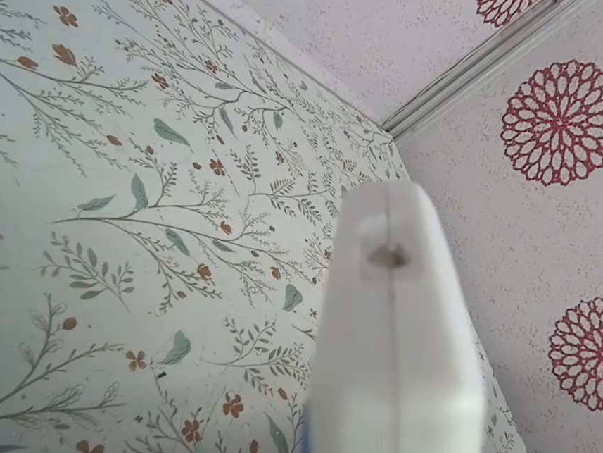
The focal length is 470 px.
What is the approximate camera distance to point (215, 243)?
1.293 feet

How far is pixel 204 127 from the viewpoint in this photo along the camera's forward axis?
0.464 m

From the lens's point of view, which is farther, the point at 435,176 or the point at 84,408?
the point at 435,176

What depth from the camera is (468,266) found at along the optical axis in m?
0.836

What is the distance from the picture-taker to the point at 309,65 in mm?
772

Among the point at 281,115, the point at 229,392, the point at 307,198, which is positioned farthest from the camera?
the point at 281,115

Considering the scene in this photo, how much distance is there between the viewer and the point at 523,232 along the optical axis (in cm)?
77.9

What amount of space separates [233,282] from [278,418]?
0.103m

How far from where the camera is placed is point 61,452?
24.3cm

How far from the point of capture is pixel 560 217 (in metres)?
0.739

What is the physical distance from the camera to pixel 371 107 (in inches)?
35.68

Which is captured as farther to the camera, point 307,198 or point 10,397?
point 307,198

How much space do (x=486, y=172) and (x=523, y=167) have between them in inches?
2.78

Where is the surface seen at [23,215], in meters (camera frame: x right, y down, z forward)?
(-0.144, -0.004, 0.295)

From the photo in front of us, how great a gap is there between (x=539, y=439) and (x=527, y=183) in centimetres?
41.5

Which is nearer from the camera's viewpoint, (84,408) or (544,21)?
(84,408)

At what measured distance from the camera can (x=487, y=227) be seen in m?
0.824

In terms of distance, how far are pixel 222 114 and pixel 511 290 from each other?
0.561m

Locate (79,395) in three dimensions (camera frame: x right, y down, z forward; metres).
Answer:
(-0.107, 0.081, 0.263)

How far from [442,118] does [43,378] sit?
0.814m

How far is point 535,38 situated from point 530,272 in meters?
0.390

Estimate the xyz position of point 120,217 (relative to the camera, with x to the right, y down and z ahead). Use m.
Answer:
(-0.112, -0.004, 0.341)

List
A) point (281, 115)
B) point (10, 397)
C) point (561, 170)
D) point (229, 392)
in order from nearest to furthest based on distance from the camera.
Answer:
point (10, 397), point (229, 392), point (281, 115), point (561, 170)
